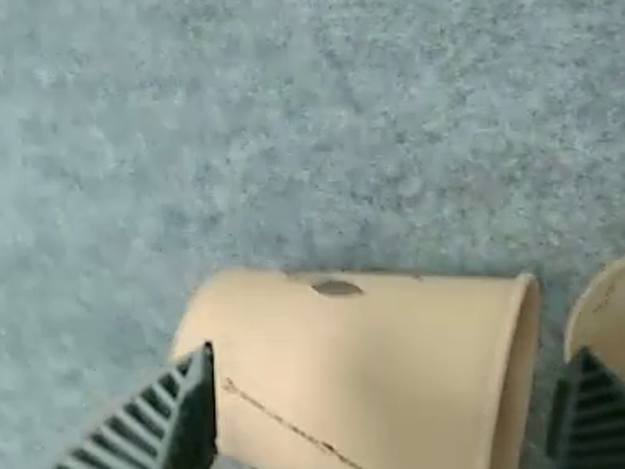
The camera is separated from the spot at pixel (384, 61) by 25.7 cm.
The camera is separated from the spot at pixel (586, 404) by 10.7 cm.
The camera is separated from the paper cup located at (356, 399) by 16.6 cm.
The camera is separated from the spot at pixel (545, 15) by 24.7 cm.
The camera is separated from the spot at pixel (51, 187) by 25.1 cm.
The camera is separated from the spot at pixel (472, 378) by 15.9 cm.
